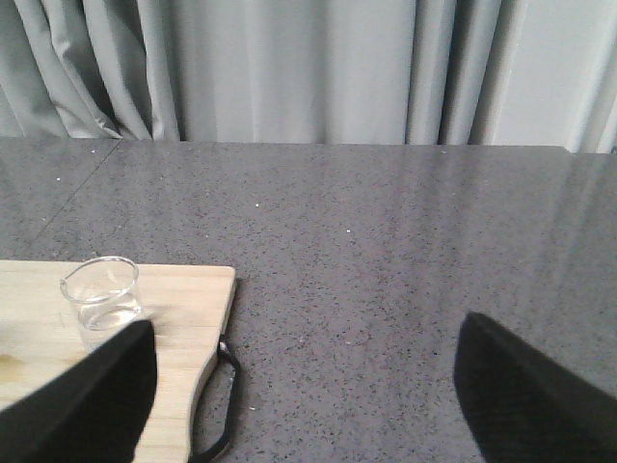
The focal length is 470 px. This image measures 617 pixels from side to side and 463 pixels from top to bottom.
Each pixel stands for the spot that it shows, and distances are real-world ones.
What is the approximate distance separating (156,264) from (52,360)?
119 millimetres

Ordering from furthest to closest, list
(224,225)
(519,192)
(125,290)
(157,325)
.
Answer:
(519,192) → (224,225) → (157,325) → (125,290)

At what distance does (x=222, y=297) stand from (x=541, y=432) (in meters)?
0.337

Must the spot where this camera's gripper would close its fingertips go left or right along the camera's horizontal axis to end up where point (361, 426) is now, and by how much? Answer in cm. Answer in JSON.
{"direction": "right", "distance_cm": 3.2}

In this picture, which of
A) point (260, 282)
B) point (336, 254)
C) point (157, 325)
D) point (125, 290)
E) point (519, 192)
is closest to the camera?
point (125, 290)

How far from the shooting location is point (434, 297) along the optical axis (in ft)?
1.412

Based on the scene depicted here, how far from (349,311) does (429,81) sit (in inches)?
15.81

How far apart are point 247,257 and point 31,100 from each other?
0.453m

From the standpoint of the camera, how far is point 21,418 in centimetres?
7.3

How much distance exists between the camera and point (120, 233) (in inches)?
20.04

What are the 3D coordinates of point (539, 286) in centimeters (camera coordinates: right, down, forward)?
(21.2, 6.1, 44.5)

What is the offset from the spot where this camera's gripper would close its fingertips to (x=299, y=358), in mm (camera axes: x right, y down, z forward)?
(-11, 75, 250)

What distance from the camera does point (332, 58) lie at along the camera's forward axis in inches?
26.40

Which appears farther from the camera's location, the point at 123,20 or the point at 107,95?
the point at 107,95

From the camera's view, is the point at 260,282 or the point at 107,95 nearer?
the point at 260,282

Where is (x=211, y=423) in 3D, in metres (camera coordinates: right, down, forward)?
(-0.067, 0.136, 0.319)

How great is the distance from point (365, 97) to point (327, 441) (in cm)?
50.5

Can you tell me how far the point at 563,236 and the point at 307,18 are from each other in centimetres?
41.9

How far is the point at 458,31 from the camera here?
0.657m

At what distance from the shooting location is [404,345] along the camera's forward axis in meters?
0.380

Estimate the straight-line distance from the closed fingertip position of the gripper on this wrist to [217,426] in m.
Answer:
0.234

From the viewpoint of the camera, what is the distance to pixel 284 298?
42.6cm

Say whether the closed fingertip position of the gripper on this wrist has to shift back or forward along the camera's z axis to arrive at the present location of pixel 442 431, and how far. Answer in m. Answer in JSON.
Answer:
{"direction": "forward", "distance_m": 0.200}

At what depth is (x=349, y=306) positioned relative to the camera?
1.374 feet

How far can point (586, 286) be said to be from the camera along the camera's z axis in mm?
445

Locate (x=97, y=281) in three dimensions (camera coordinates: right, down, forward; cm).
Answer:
(-15.4, 4.3, 34.2)

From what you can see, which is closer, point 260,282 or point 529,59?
point 260,282
